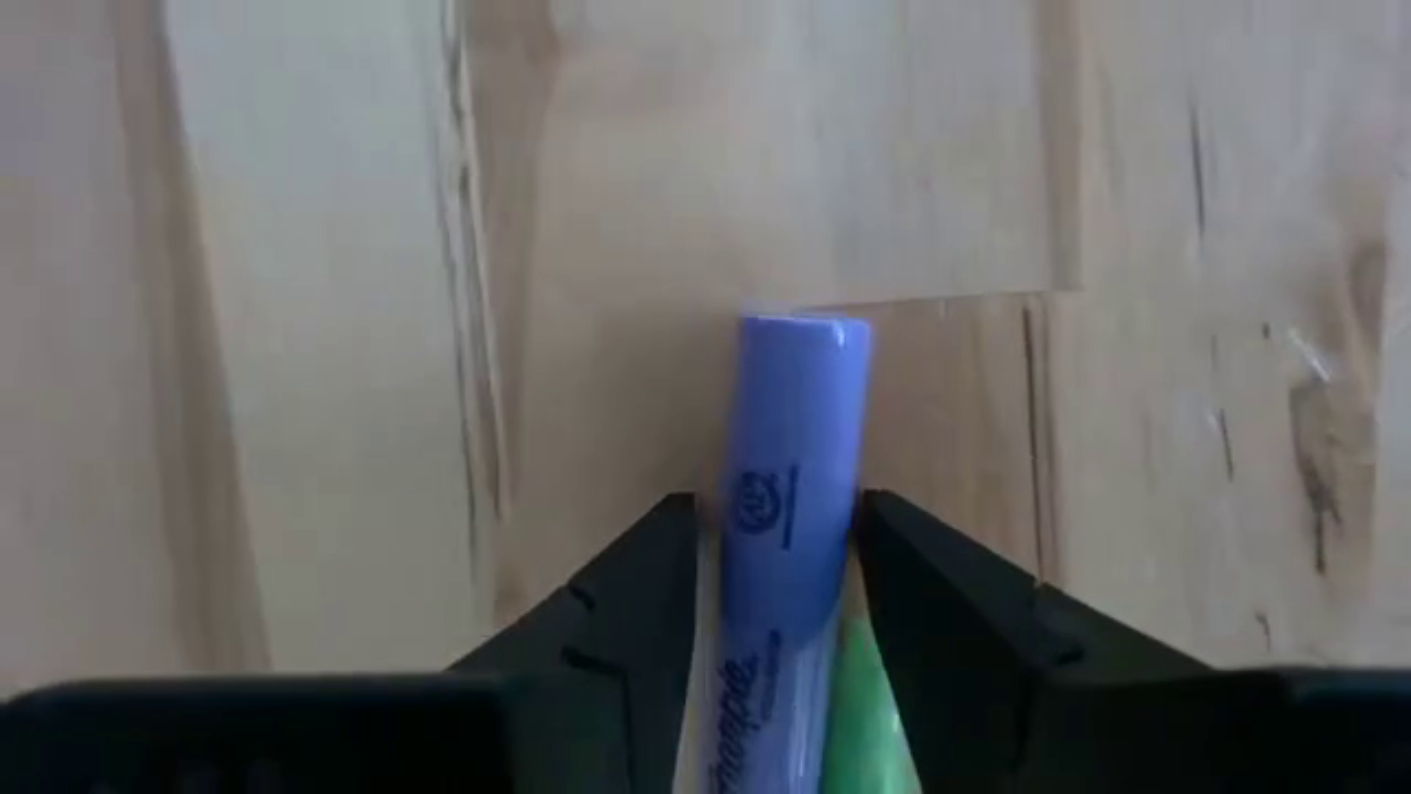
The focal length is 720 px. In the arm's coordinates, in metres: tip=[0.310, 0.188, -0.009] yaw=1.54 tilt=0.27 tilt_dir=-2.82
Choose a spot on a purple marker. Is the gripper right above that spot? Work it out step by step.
Purple marker: pixel (781, 475)
Spot straight below the gripper: (788, 519)
Error right in the image ≈ -0.001 m
Error up in the image ≈ 0.010 m
Image right, in the arm's axes = (cos(yaw), sin(yaw)) = (cos(1.54), sin(1.54)) = (0.031, 1.000)
Image up, in the arm's axes = (-sin(yaw), cos(yaw)) = (-1.000, 0.031)
Move = error right × image right + error up × image up = -0.001 × (0.031, 1.000) + 0.010 × (-1.000, 0.031) = (-0.010, -0.001) m
Goal = tip + move = (0.310, 0.188) + (-0.010, -0.001) = (0.300, 0.187) m
Length of the move = √((-0.010)² + (-0.001)²) = 0.010 m
Lined up (within 0.02 m)? 0.010 < 0.02, so yes
